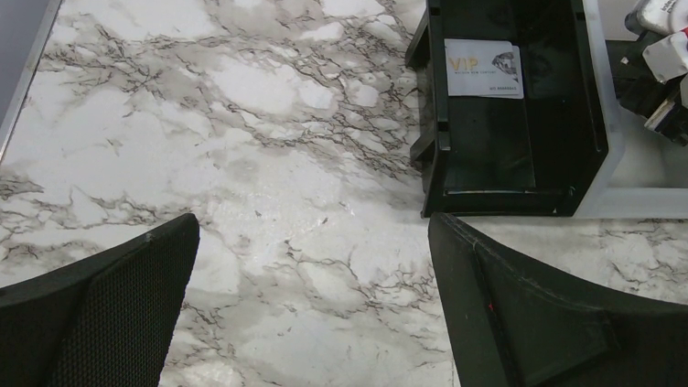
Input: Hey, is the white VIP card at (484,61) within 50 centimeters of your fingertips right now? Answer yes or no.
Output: yes
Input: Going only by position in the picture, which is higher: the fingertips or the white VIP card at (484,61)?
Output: the white VIP card at (484,61)
